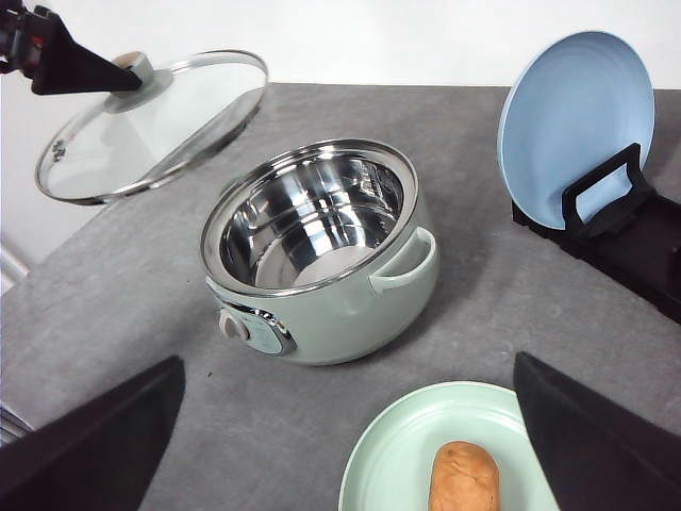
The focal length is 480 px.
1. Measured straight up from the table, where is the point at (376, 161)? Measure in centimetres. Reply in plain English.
Its height is 12.8 centimetres.
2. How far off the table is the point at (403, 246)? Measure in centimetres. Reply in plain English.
It's 12.1 centimetres up.
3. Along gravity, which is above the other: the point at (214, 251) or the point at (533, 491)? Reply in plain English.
The point at (214, 251) is higher.
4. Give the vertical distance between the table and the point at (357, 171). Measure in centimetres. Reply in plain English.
Its height is 11.3 centimetres.
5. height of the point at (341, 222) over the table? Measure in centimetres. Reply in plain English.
It's 5.3 centimetres up.
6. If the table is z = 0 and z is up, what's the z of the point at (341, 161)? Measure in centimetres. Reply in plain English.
It's 12.6 centimetres up.
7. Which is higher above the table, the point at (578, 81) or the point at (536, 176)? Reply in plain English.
The point at (578, 81) is higher.
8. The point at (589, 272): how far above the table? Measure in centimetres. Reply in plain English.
Its height is 0.0 centimetres.
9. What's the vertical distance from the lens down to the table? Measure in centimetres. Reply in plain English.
The camera is at 42.8 centimetres.
